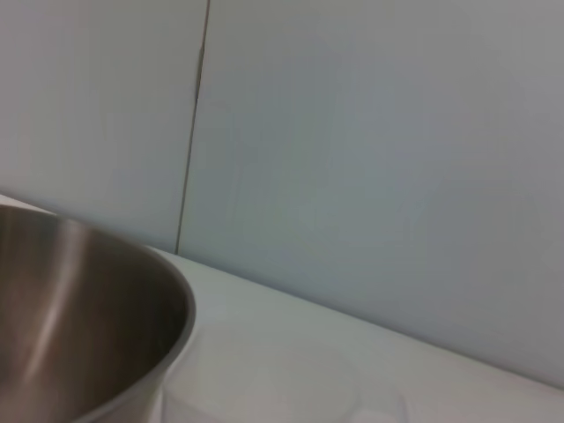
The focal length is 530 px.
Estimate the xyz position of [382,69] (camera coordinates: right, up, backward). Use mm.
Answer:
(78, 119, -443)

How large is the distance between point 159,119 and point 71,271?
32.6 cm

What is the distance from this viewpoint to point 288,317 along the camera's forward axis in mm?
448

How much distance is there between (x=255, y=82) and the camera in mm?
498

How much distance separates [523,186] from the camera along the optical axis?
1.346 ft

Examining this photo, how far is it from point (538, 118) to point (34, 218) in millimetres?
345

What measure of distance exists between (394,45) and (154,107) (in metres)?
0.26

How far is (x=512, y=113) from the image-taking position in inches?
15.97

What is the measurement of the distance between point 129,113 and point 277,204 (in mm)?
195

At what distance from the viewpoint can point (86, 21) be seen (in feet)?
1.89

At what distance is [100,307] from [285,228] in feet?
0.90

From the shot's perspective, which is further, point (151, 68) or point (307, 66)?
point (151, 68)

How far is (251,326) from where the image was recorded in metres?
0.42

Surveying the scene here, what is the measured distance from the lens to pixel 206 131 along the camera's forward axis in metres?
0.53

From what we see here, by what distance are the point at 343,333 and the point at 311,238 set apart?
9.9 cm

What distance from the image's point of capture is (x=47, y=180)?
2.096 feet

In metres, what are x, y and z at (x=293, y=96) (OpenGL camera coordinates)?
(0.005, 0.105, -0.483)

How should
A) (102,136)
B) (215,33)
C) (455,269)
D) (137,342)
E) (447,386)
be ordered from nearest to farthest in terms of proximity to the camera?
(137,342) < (447,386) < (455,269) < (215,33) < (102,136)

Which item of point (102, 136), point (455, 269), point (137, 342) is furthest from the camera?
point (102, 136)

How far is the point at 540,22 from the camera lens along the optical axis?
38.7 centimetres

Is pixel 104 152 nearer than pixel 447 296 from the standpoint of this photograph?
No

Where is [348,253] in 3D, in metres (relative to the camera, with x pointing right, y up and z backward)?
(0.055, -0.037, -0.484)
